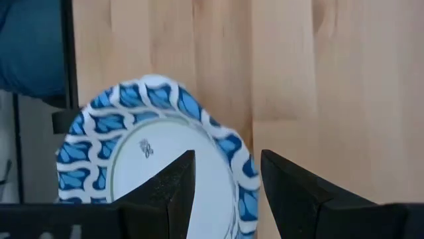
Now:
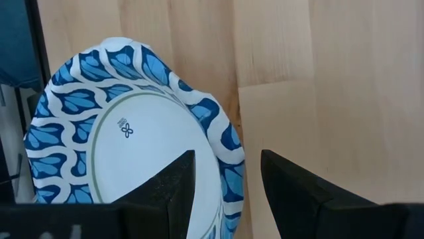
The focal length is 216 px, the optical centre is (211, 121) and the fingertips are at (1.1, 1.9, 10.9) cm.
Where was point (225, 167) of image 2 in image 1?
[244, 191]
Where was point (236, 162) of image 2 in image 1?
[253, 188]
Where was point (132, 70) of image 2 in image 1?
[165, 103]
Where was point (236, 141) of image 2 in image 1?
[255, 171]
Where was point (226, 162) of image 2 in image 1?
[245, 188]
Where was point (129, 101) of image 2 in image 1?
[153, 125]
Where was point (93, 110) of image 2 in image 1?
[120, 131]
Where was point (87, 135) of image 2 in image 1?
[110, 152]
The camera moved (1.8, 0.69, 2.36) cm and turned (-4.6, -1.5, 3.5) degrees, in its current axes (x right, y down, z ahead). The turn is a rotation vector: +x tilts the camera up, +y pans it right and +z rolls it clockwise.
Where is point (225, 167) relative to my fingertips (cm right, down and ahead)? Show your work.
Match in image 1: (244, 191)
Lens distortion: small
Corrected for the turn = (244, 191) rotated by (4.6, 1.5, -3.5) degrees = (253, 170)
Shift in x = 253 - 225 = 28 px
Pixels from centre = 253 - 211 = 42 px
Depth = (focal length * move right - pixels from centre * move ahead) / shift = (216 * 1.8 - 42 * 2.36) / 28 = (388.8 - 99.12) / 28 = 289.68 / 28 = 10.3 cm
Right of the camera = (x - centre x) * depth / focal length = (225 - 211) * 10.3 / 216 = 0.7 cm
Down from the camera = (y - centre y) * depth / focal length = (167 - 121) * 10.3 / 216 = 2.2 cm
From the fingertips = (right, down, depth) - fingertips = (0.7, 2.2, 10.3) - (1.1, 1.9, 10.9) = (-0.4, 0.3, -0.6) cm
Between the fingers? yes
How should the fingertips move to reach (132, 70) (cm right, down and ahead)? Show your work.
Match in image 1: (165, 103)
Lens distortion: small
Corrected for the turn = (165, 103) rotated by (4.6, 1.5, -3.5) degrees = (169, 88)
Shift in x = 169 - 132 = 37 px
Pixels from centre = 169 - 211 = -42 px
Depth = (focal length * move right - pixels from centre * move ahead) / shift = (216 * 1.8 - (-42) * 2.36) / 37 = (388.8 - (-99.12)) / 37 = 487.92 / 37 = 13.2 cm
Right of the camera = (x - centre x) * depth / focal length = (132 - 211) * 13.2 / 216 = -4.8 cm
Down from the camera = (y - centre y) * depth / focal length = (70 - 121) * 13.2 / 216 = -3.1 cm
From the fingertips = (right, down, depth) - fingertips = (-4.8, -3.1, 13.2) - (1.1, 1.9, 10.9) = (-5.9, -5.0, 2.3) cm
Between the fingers? no
